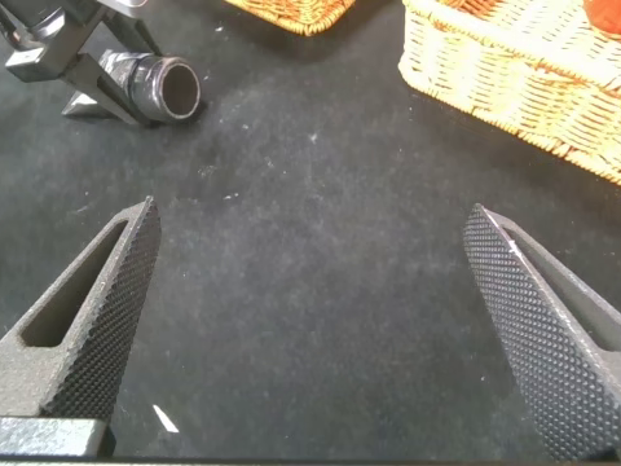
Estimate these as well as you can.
From the viewpoint of this photo, the point at (106,79) is 29 cm away.
Comparing how far the point at (563,123) and the point at (207,161) are from the camera, the nearer is the point at (563,123).
The point at (500,117) and the point at (88,61) are 27 cm apart.
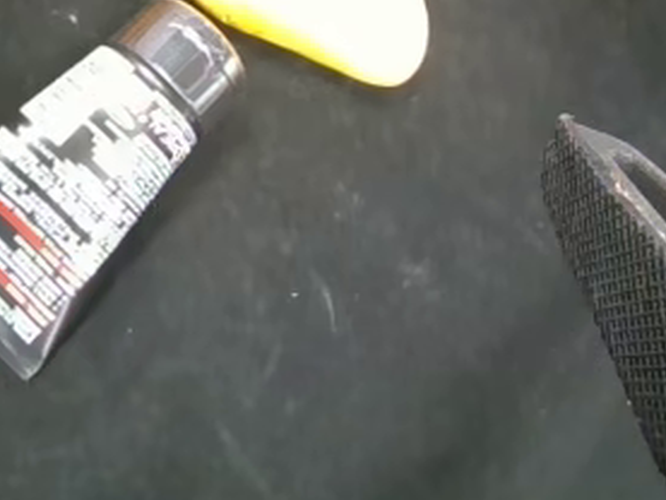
From the viewpoint of this photo, the point at (282,44) is 31 cm away.
Comparing how far the point at (604,489) and the point at (219,498) are from the camera, the nearer is the point at (219,498).
The point at (80,498) and the point at (155,450) are 3 cm apart.
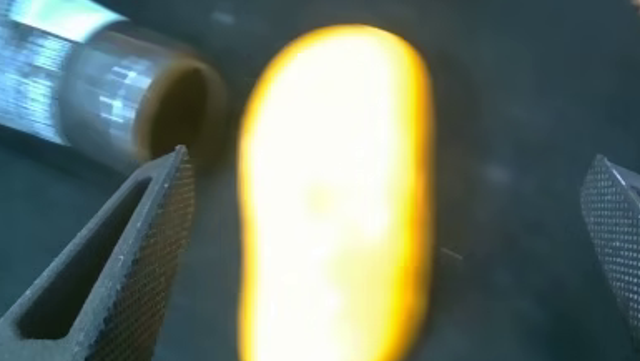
From the viewpoint of this photo, the point at (393,242) is 16 cm away.
Comparing how far the point at (373,270) and the point at (424,4) are from the camera, the nearer is the point at (373,270).
The point at (90,278) and the point at (373,270) are 8 cm apart.
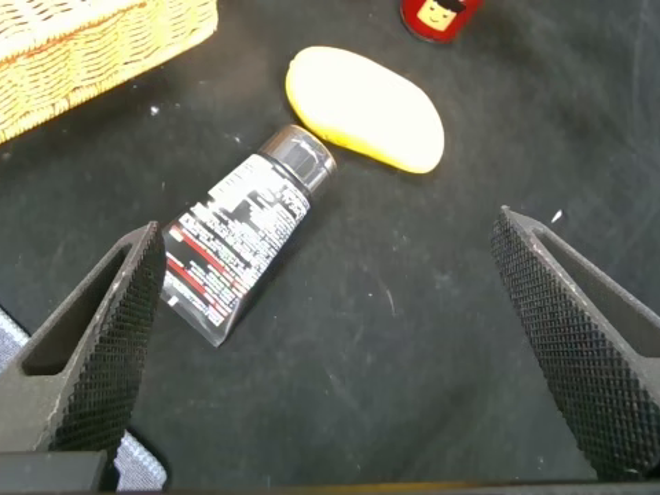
From the viewpoint of this photo, the point at (129,222) is 26 cm away.
Comparing how far the point at (131,461) and the point at (272,296) are from the camera, the nearer is the point at (131,461).
The point at (356,261) and the point at (272,296) are 6 cm apart.
